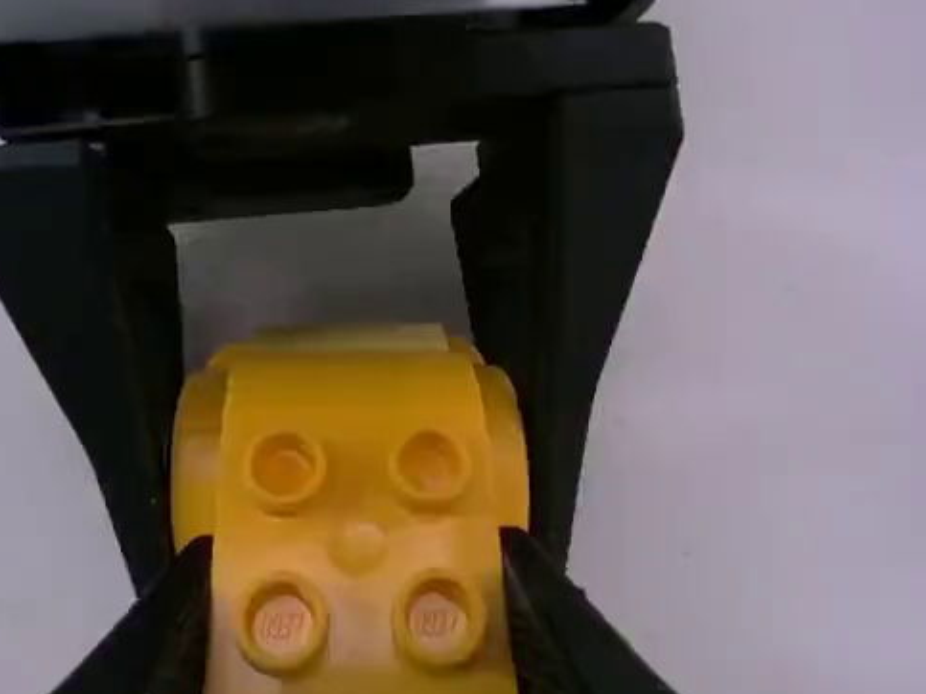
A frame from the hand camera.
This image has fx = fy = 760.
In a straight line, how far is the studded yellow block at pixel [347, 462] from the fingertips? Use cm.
1.6
